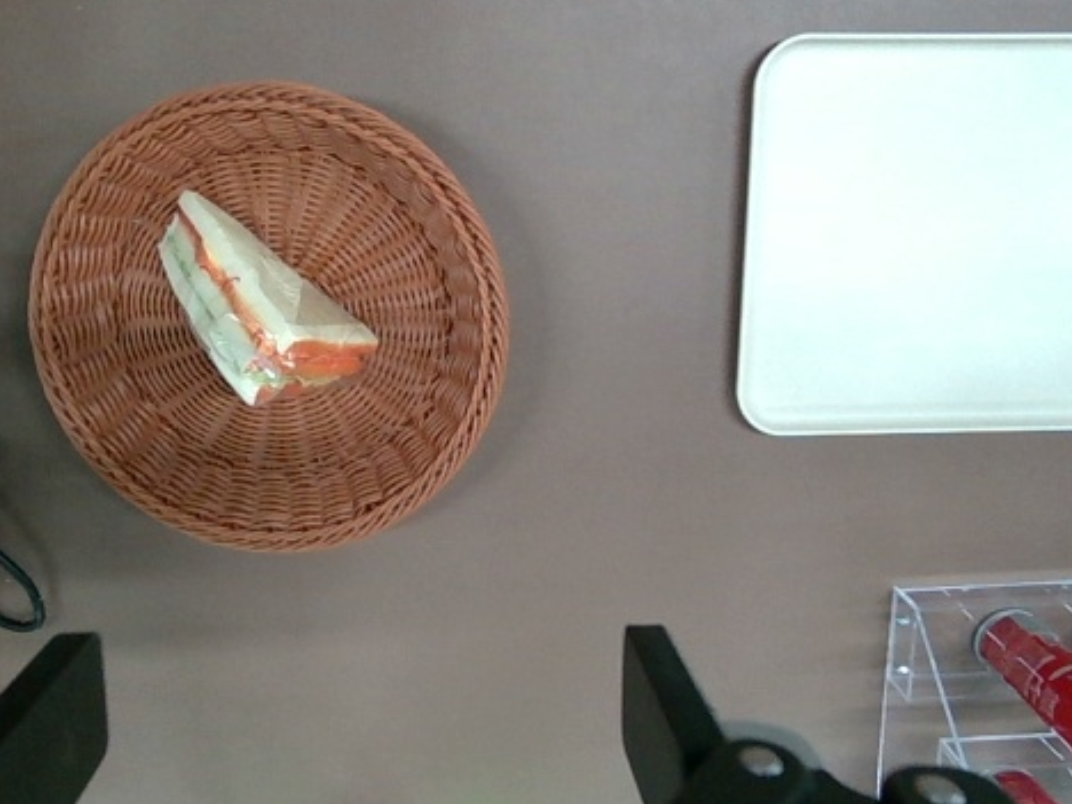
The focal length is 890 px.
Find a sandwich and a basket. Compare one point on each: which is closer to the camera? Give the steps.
Sandwich: pixel (259, 305), depth ≈ 48.2 cm
Basket: pixel (429, 447), depth ≈ 58.0 cm
Comparison: 48.2 < 58.0
Answer: sandwich
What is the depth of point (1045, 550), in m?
0.65
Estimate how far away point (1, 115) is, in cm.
56.6
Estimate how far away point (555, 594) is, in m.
0.65
